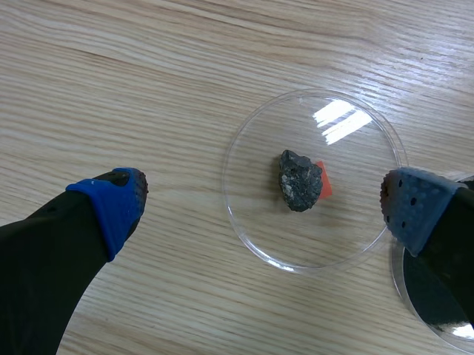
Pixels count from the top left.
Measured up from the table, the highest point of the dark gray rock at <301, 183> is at 23 millimetres.
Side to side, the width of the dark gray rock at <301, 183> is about 20 millimetres.
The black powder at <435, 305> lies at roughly 151 millimetres from the camera.
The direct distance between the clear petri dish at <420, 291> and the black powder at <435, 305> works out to 11 millimetres.
